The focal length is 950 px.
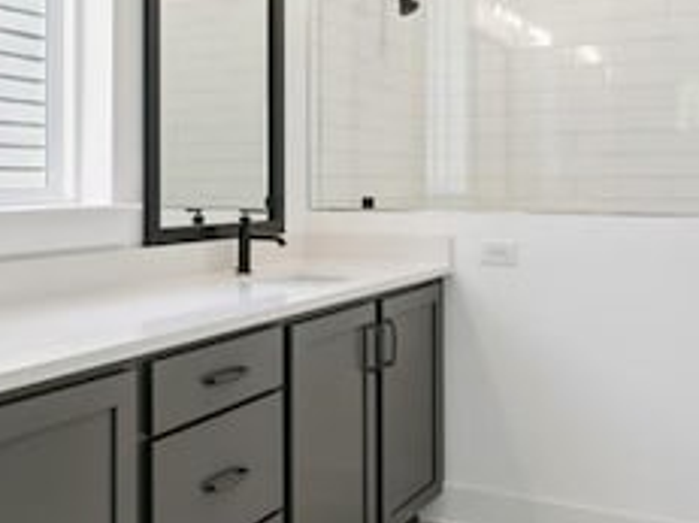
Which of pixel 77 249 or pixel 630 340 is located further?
pixel 630 340

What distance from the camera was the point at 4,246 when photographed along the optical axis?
2.16 m

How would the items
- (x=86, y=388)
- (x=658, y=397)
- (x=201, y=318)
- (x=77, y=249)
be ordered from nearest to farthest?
(x=86, y=388) < (x=201, y=318) < (x=77, y=249) < (x=658, y=397)

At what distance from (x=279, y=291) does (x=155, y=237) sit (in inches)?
17.0

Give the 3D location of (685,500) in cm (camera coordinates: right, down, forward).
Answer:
(99, 70, 293)

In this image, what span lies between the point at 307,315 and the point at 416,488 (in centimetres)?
95

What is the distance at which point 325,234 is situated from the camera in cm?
342

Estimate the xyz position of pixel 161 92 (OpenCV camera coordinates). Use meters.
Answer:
(-0.55, -0.49, 2.69)

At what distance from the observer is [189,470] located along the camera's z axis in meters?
1.89

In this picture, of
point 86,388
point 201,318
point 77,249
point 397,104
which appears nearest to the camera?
point 86,388

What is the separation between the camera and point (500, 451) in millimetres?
3173

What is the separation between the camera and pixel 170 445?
1834mm

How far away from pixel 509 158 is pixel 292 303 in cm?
132

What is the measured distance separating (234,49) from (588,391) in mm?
1563

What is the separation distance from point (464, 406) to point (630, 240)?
778mm

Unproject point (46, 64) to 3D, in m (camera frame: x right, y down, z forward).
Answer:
(-0.81, -0.53, 2.46)

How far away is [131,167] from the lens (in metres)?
2.60

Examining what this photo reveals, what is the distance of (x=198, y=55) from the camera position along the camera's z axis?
9.42ft

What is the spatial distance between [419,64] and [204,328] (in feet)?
6.29

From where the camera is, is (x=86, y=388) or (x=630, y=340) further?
(x=630, y=340)

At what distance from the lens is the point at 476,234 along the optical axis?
3162 millimetres

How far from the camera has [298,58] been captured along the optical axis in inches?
133

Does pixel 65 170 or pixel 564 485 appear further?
pixel 564 485
